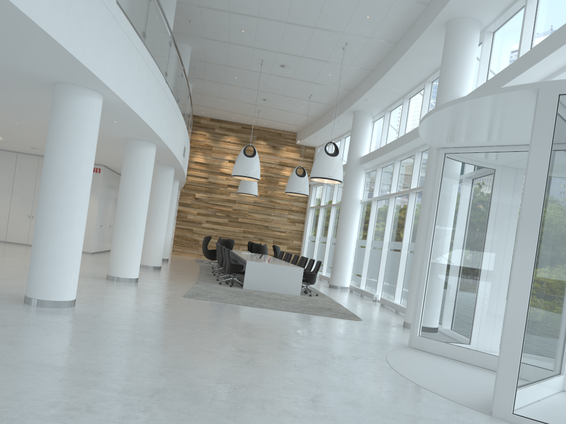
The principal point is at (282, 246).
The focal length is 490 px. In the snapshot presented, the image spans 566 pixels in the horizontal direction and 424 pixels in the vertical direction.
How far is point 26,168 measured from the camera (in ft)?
54.2

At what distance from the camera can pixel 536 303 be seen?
14.7ft

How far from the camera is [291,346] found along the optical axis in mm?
6445

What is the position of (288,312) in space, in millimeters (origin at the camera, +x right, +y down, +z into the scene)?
(102, 1300, 9520)

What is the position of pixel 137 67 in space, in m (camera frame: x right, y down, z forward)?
(-2.29, -2.82, 7.74)

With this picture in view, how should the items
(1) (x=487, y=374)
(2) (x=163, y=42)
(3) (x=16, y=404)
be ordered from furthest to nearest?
(2) (x=163, y=42) → (1) (x=487, y=374) → (3) (x=16, y=404)

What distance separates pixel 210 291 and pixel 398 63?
286 inches

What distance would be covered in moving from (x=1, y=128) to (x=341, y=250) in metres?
10.5

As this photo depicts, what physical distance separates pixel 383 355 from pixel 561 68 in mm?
4692

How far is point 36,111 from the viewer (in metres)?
9.02

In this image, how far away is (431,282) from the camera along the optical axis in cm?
750

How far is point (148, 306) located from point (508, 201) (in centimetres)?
571

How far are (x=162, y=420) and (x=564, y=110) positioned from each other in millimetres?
4328

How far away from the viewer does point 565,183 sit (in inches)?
174

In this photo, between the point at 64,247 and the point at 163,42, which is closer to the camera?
the point at 64,247

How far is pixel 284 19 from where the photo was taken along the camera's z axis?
1190 centimetres

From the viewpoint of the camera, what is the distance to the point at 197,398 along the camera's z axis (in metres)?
3.98

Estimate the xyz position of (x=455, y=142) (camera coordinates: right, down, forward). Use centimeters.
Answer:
(249, -150, 706)

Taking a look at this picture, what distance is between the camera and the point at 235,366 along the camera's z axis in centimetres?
511

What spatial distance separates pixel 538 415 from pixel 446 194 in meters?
3.83

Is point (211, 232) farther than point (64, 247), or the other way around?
point (211, 232)

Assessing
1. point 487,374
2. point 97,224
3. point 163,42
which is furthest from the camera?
point 97,224

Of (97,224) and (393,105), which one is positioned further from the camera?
(97,224)
